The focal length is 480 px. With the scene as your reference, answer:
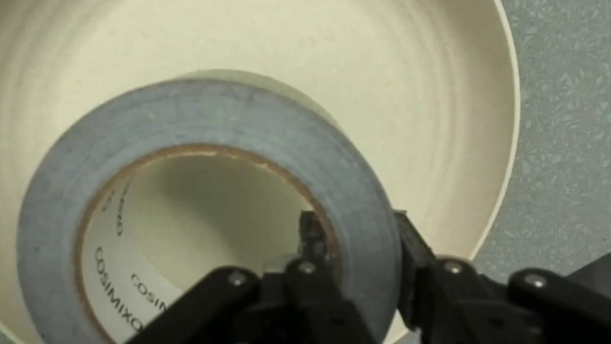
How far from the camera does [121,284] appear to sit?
180 mm

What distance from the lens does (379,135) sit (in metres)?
0.25

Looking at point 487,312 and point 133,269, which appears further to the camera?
point 133,269

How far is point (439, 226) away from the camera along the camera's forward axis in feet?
0.86

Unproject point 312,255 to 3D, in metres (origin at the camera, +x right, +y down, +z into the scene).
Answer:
(0.002, 0.024, 0.136)

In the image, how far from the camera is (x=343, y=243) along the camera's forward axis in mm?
148

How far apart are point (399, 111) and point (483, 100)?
3.8 cm

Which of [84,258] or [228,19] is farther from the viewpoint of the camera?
[228,19]

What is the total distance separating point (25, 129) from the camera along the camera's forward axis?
19.6 centimetres

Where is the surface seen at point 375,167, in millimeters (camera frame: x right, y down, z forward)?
(35, -2, 255)

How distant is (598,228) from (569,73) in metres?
0.11

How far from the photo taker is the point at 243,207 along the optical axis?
0.23 metres

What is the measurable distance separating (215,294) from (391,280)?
0.06 metres

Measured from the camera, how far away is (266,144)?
13.9cm

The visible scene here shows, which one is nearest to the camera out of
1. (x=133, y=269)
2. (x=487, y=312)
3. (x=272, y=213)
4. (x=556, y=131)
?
(x=487, y=312)

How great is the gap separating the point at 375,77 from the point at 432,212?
79 millimetres

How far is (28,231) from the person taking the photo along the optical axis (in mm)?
139

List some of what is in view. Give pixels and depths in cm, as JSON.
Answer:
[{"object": "plate", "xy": [266, 18], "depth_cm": 21.2}]
